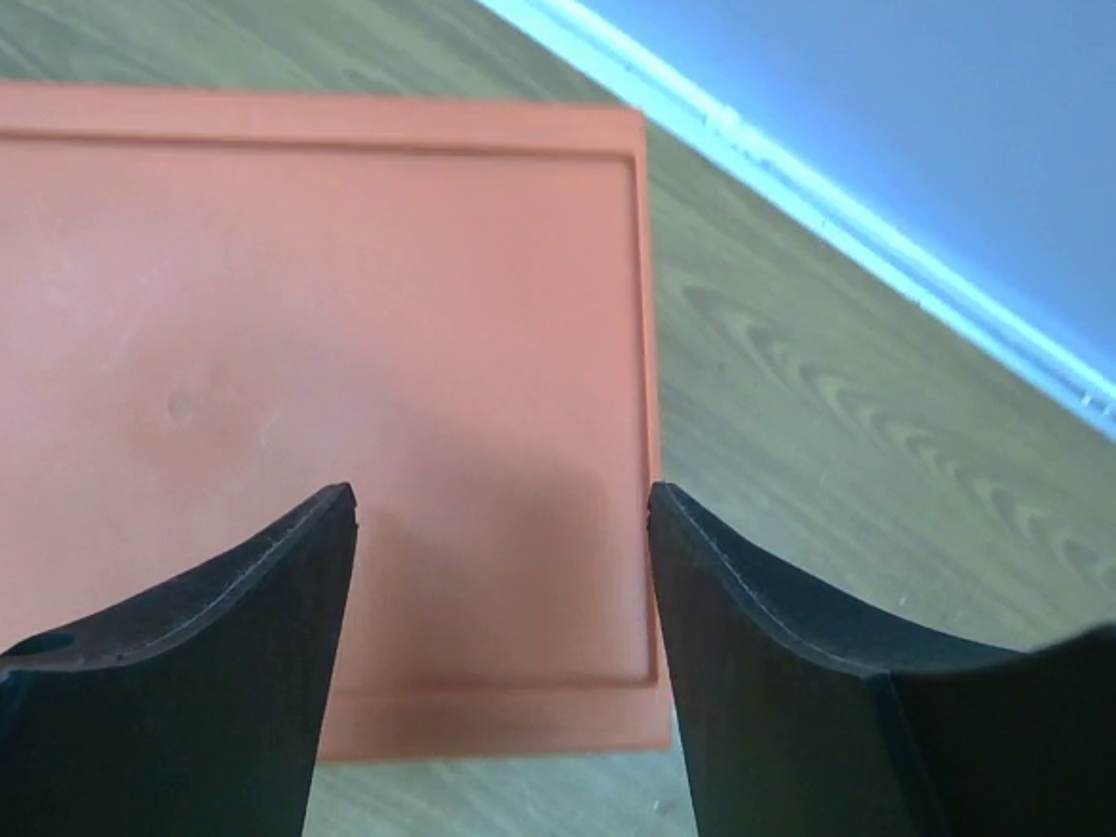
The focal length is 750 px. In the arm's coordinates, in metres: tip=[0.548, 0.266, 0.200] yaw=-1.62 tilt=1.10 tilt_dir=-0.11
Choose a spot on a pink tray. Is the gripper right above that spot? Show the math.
Pink tray: at (206, 305)
Going straight down, the gripper lands at: (489, 514)
Offset right in the image: about -0.070 m
Offset up in the image: about 0.050 m
Image right, in the arm's axes = (cos(yaw), sin(yaw)) = (cos(-1.62), sin(-1.62)) = (-0.049, -0.999)
Image up, in the arm's axes = (-sin(yaw), cos(yaw)) = (0.999, -0.049)
Move = offset right * image right + offset up * image up = -0.070 * (-0.049, -0.999) + 0.050 * (0.999, -0.049) = (0.053, 0.067) m
Goal = tip + move = (0.548, 0.266) + (0.053, 0.067) = (0.601, 0.333) m
Distance to move = sqrt(0.053^2 + 0.067^2) = 0.085 m
Lined up (within 0.02 m)? 0.085 >= 0.02, so no
